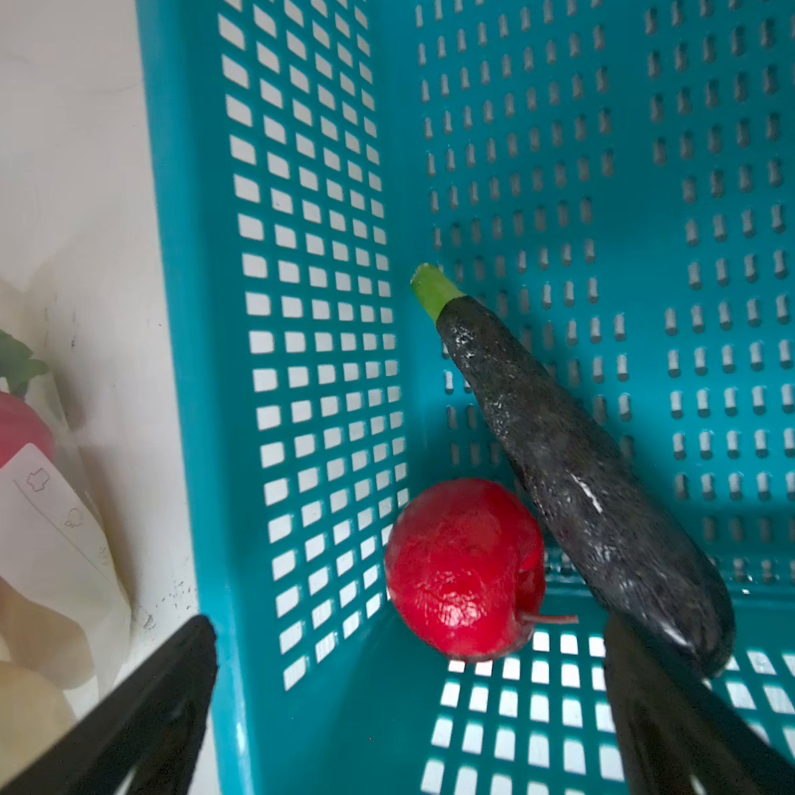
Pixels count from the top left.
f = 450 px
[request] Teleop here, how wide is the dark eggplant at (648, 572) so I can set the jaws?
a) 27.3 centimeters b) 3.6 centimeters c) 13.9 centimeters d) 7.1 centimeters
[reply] b
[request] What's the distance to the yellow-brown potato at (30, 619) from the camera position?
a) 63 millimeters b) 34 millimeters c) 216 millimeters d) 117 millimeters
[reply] c
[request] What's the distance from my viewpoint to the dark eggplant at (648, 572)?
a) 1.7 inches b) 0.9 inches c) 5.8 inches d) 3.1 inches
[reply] c
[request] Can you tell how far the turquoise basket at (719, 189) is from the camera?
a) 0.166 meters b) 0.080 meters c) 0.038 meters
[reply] a
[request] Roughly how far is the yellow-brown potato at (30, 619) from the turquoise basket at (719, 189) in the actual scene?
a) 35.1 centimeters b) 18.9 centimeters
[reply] a
